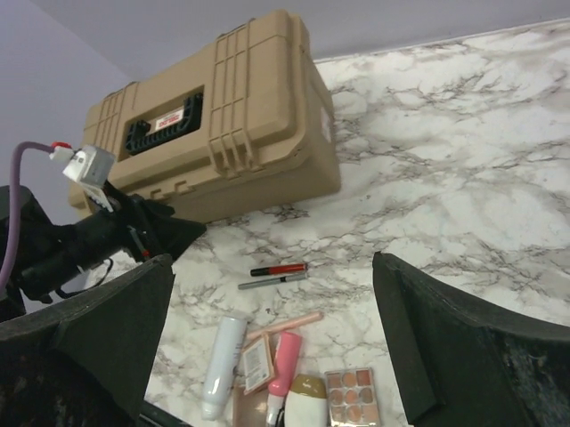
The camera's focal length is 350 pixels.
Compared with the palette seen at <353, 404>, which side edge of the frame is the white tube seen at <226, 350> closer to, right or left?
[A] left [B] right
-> A
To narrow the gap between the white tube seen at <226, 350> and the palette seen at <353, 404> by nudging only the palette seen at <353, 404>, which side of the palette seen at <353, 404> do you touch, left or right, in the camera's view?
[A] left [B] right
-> B
